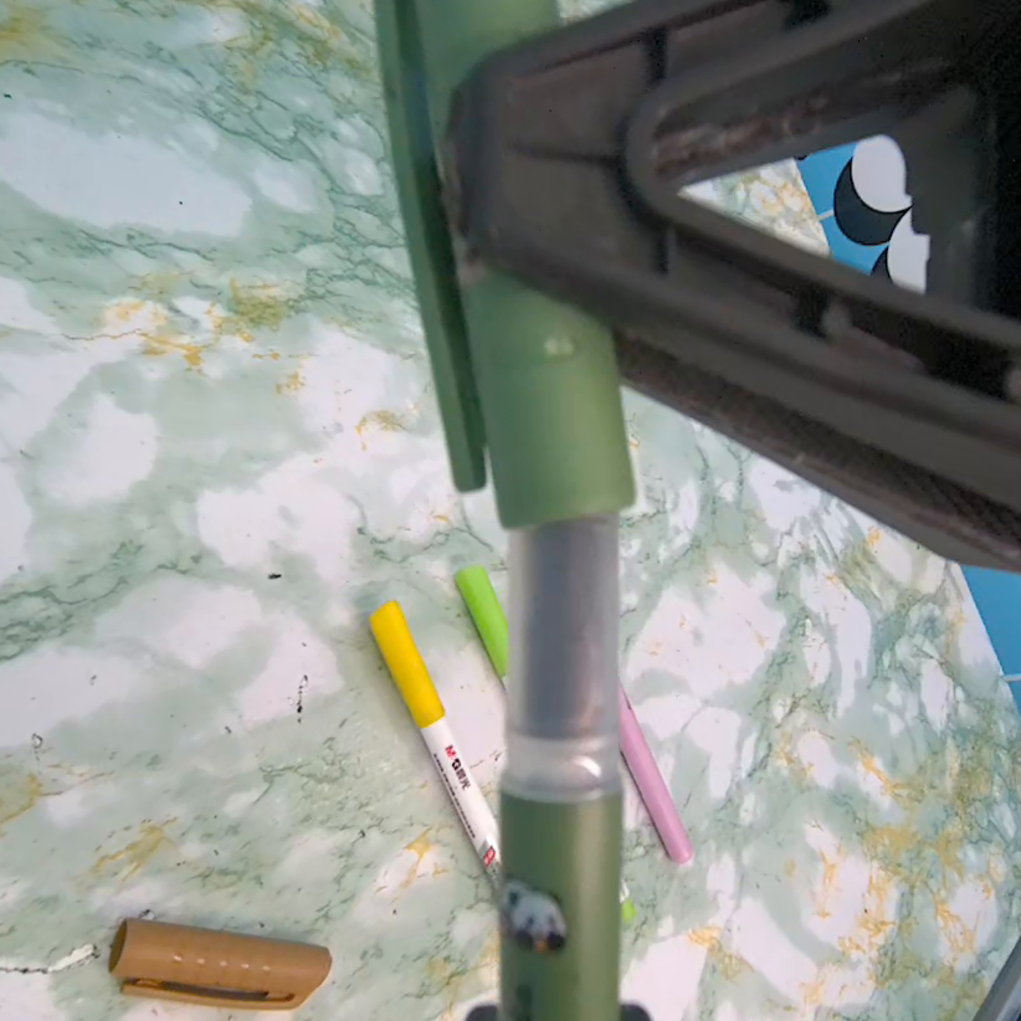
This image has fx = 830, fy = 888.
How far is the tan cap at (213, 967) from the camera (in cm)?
22.0
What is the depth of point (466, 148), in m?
0.068
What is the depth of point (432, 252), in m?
0.079
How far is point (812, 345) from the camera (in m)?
0.069
